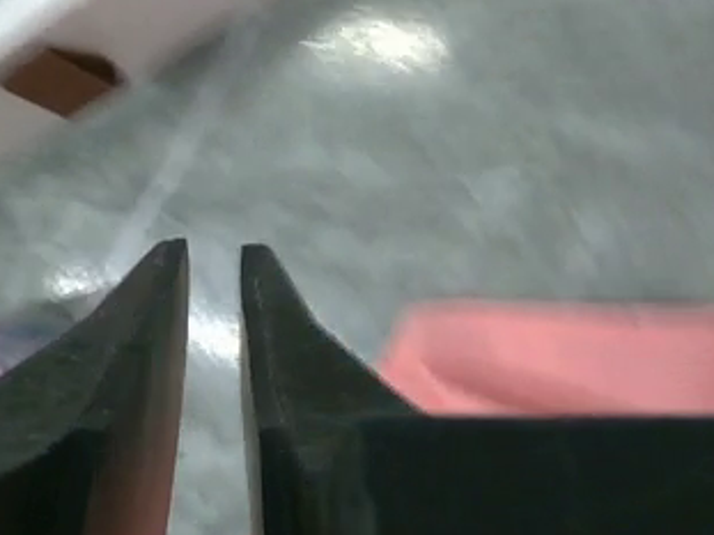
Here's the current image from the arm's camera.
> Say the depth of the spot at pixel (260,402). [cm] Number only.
8.6
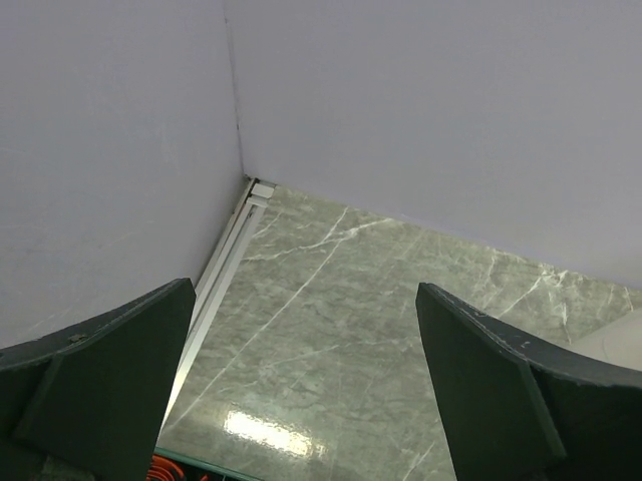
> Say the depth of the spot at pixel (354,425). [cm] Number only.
44.0
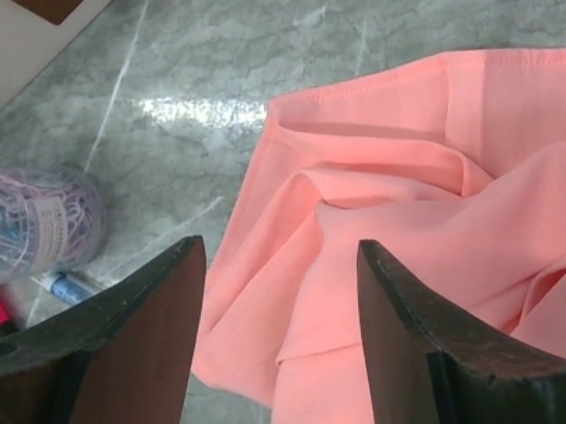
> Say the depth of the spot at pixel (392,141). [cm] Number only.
23.6
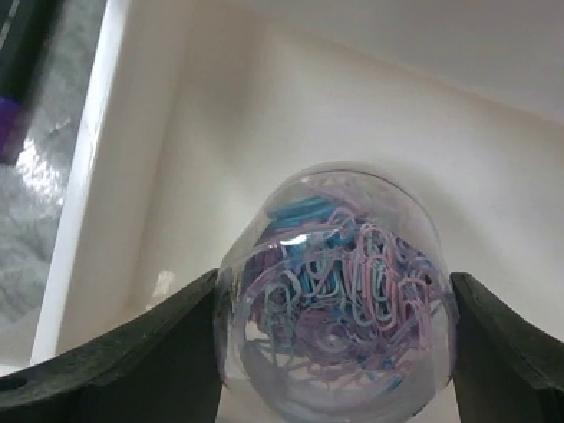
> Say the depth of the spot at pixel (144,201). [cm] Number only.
19.8
